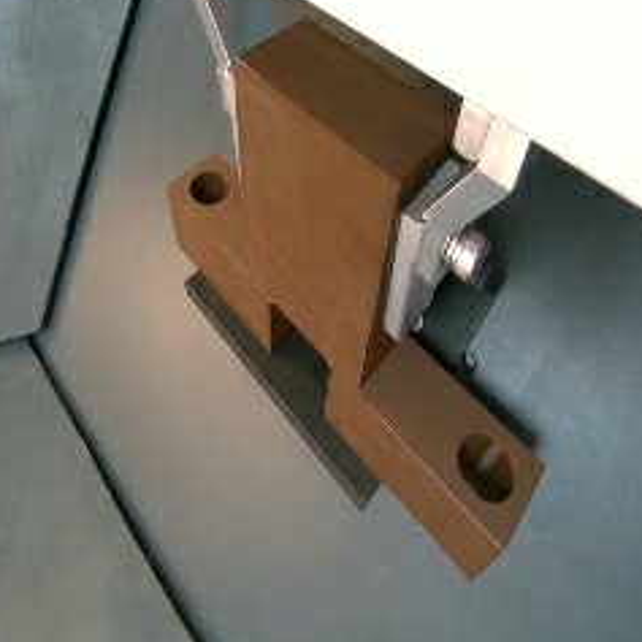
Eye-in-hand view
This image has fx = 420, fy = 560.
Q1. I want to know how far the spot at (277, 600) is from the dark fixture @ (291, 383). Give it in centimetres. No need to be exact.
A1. Straight line: 11 centimetres.

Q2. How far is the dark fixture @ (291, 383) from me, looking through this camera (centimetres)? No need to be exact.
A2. Estimated at 19 centimetres.

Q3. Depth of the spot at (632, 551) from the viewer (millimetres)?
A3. It's 158 millimetres away.

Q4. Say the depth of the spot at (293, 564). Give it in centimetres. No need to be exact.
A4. Roughly 23 centimetres from the viewpoint.

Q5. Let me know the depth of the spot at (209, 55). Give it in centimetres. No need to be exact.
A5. Looks like 25 centimetres.

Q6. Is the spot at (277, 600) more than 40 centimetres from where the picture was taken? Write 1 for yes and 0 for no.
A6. 0

